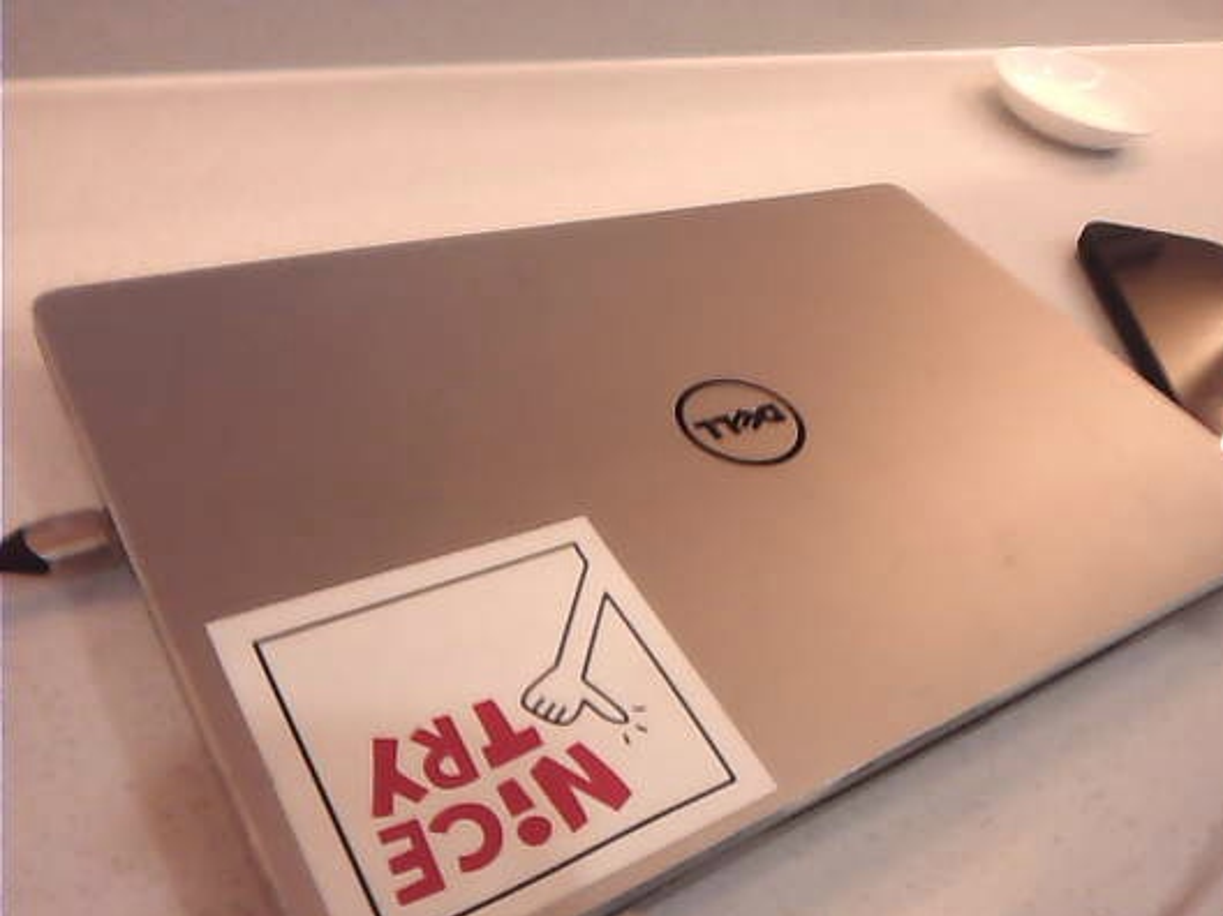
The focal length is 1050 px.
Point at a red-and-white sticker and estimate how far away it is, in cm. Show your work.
Location: (486, 729)
Edges: (287, 809), (665, 629)
Span in the image = sqrt((665 - 287)^2 + (809 - 629)^2) = 419 px
Physical span: about 9.0 cm
Depth = focal length * physical span / span in the image = 1050 * 9.0 / 419 = 22.6 cm
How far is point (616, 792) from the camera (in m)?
0.220
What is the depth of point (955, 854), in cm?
25.3
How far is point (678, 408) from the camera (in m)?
0.314
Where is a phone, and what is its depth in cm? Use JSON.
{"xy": [1205, 336], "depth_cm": 44.6}
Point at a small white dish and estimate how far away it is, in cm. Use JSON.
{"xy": [1087, 105], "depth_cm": 62.0}
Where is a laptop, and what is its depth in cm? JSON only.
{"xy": [562, 549], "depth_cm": 26.4}
